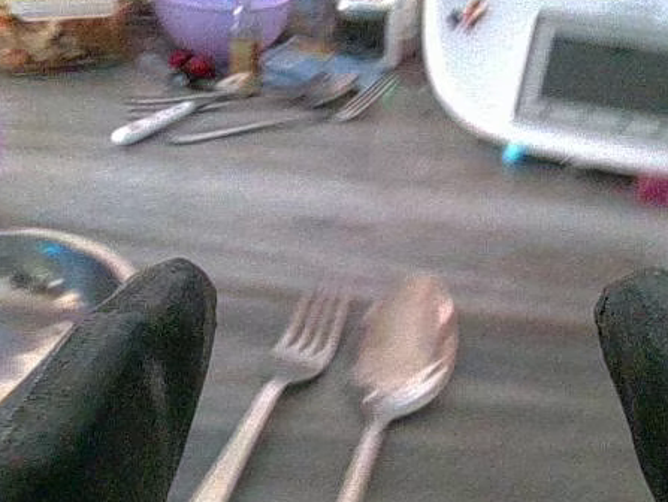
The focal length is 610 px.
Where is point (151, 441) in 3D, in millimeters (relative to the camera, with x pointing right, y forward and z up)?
(-23, 75, -24)

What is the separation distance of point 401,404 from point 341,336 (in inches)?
1.69

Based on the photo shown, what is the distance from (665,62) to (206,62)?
372 millimetres

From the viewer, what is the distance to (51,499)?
0.057 m

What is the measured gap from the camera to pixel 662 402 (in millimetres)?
77

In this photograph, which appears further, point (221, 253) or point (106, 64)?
point (106, 64)

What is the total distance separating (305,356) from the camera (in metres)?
0.239

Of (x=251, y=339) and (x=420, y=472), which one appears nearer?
(x=420, y=472)

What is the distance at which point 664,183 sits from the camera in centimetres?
38.4

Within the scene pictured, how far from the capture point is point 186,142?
0.421 metres

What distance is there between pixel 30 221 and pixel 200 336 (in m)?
0.262

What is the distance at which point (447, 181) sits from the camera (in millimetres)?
395

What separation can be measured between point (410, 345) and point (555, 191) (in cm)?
20.1

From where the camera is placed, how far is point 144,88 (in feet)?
1.664

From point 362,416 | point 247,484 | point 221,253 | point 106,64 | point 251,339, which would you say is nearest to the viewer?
point 247,484

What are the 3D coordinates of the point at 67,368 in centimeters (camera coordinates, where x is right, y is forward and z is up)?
(-2.9, 6.7, -1.3)

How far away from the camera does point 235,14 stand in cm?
52.3

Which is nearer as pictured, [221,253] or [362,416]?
[362,416]

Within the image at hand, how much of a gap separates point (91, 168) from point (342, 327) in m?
0.213

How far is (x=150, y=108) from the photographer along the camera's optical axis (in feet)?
1.548

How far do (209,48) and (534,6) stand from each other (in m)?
0.283

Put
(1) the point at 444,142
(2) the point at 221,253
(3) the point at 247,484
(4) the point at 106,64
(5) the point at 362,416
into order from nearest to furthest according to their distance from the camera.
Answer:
(3) the point at 247,484 < (5) the point at 362,416 < (2) the point at 221,253 < (1) the point at 444,142 < (4) the point at 106,64

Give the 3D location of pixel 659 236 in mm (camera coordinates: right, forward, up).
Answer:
(194, 349, 9)
